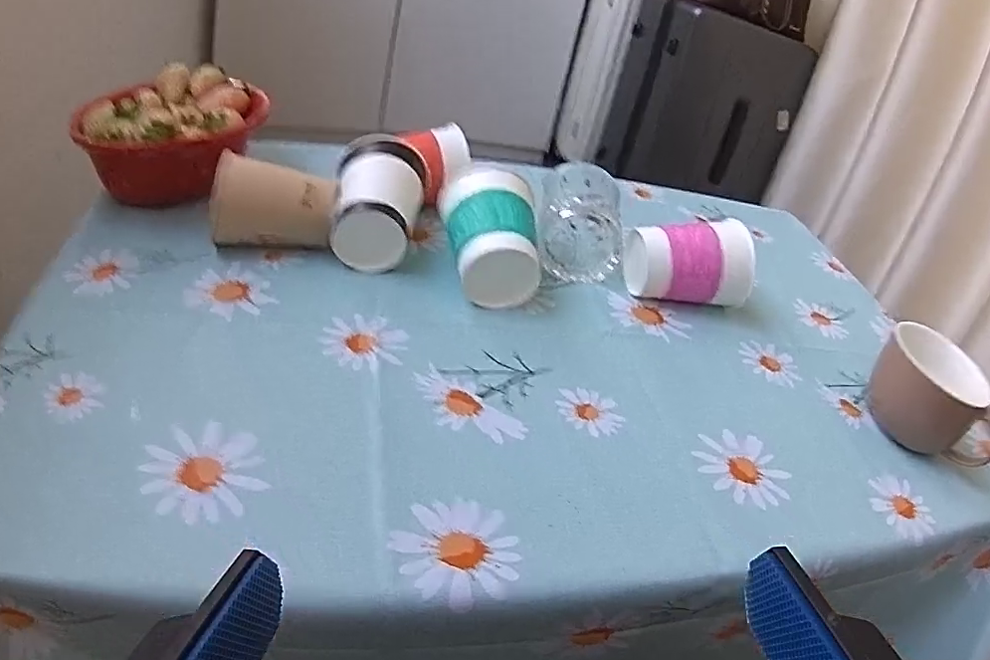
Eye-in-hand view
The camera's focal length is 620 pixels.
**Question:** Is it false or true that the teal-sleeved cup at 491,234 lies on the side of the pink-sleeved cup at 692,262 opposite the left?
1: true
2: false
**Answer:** 2

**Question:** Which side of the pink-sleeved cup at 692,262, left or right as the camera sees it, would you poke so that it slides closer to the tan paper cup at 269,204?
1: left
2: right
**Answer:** 2

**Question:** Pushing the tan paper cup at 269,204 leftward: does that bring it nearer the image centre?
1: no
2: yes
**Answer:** 1

